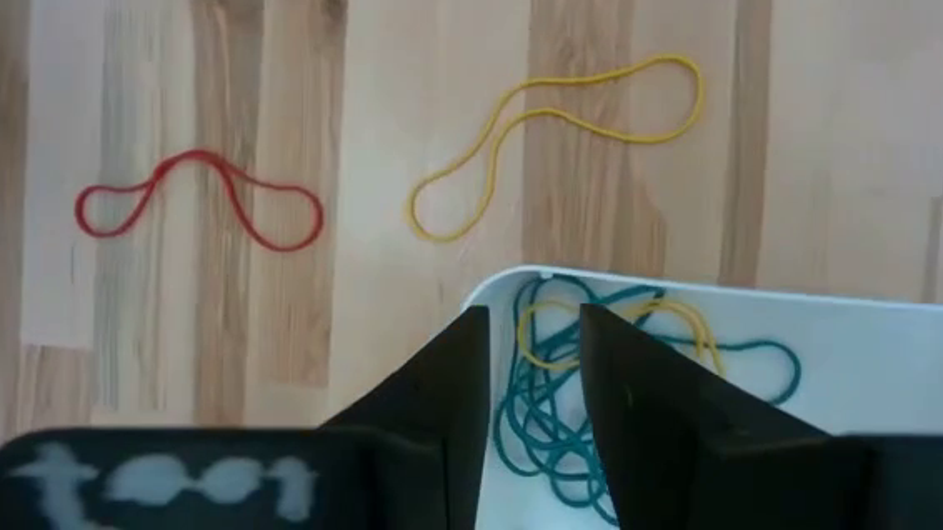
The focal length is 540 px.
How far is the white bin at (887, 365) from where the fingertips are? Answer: Looks like 20.0 cm.
